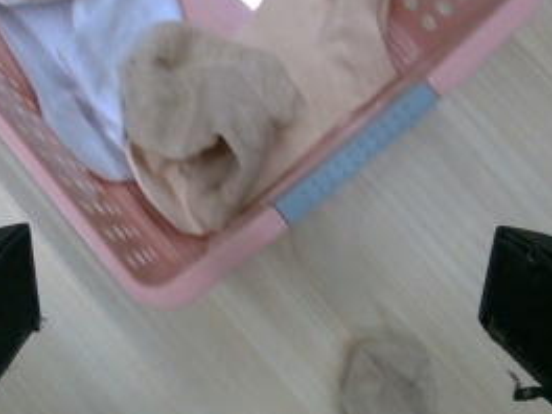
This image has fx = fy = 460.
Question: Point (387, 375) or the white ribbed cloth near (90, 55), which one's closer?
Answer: The white ribbed cloth near (90, 55)

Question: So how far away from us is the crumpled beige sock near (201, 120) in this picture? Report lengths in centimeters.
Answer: 21.8 centimeters

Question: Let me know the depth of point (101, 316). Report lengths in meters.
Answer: 0.248 meters

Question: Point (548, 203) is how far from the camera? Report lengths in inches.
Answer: 11.1 inches

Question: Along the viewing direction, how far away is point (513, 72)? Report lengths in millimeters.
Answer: 285 millimeters

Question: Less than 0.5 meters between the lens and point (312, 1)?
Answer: Yes

